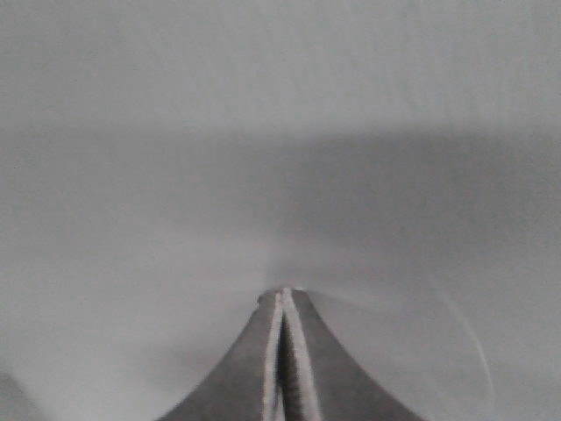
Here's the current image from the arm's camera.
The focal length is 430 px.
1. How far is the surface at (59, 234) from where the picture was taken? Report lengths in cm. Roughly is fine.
About 12 cm from the camera.
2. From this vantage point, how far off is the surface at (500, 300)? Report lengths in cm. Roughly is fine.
It's 11 cm away.
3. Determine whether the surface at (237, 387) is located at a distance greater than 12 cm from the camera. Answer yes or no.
no
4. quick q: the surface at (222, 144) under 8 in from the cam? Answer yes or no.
yes
